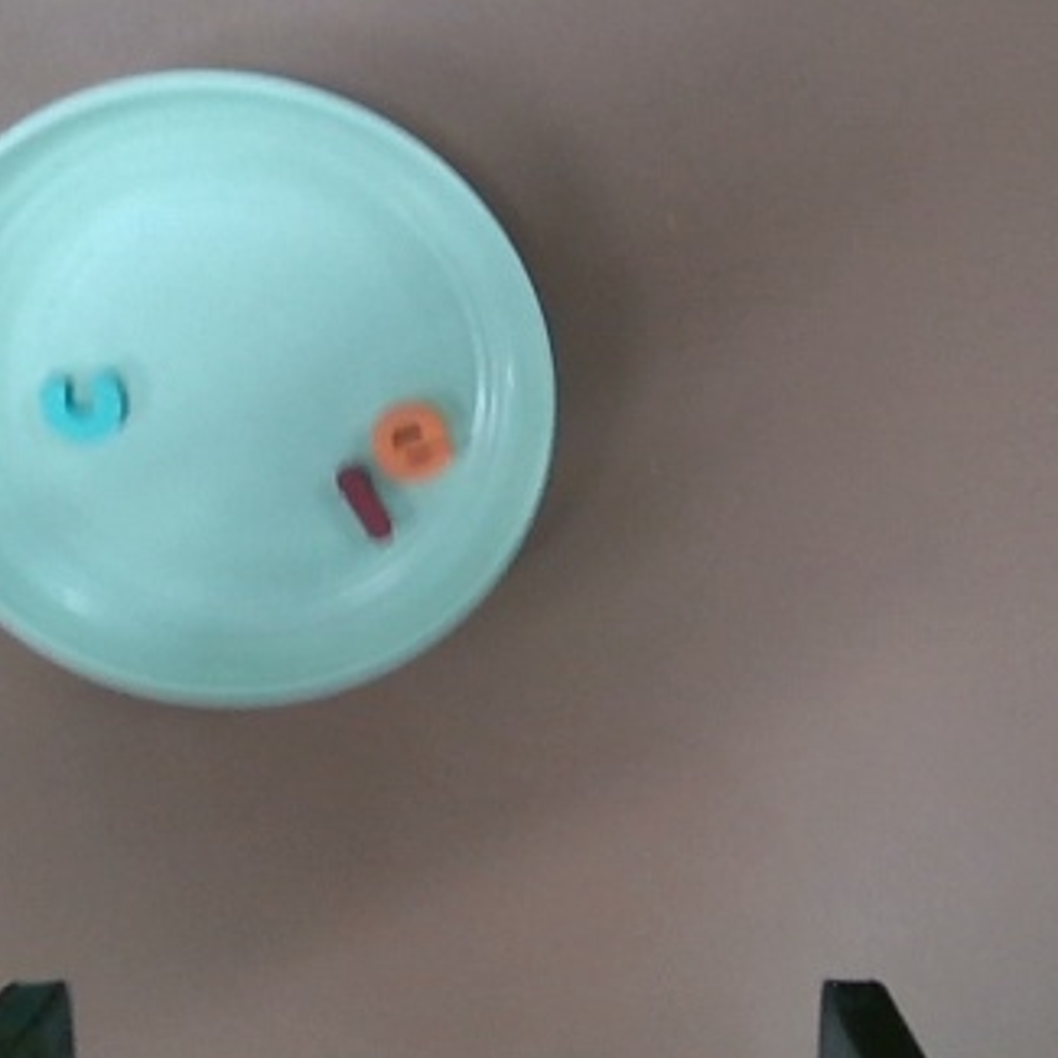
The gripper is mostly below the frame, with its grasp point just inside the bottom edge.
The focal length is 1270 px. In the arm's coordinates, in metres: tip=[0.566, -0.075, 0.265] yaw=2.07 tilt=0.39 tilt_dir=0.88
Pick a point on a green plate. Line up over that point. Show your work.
Green plate: at (219, 161)
Where the gripper would land: (367, 375)
Gap right in the image ≈ -0.038 m
Gap up in the image ≈ 0.068 m
Image right, in the arm's axes = (cos(yaw), sin(yaw)) = (cos(2.07), sin(2.07)) = (-0.479, 0.878)
Image up, in the arm's axes = (-sin(yaw), cos(yaw)) = (-0.878, -0.479)
Move = gap right × image right + gap up × image up = -0.038 × (-0.479, 0.878) + 0.068 × (-0.878, -0.479) = (-0.042, -0.066) m
New position = tip + move = (0.566, -0.075) + (-0.042, -0.066) = (0.524, -0.141) m
Length of the move = √((-0.042)² + (-0.066)²) = 0.078 m
Lined up to begin with (within 0.02 m)? 0.078 ≥ 0.02, so no
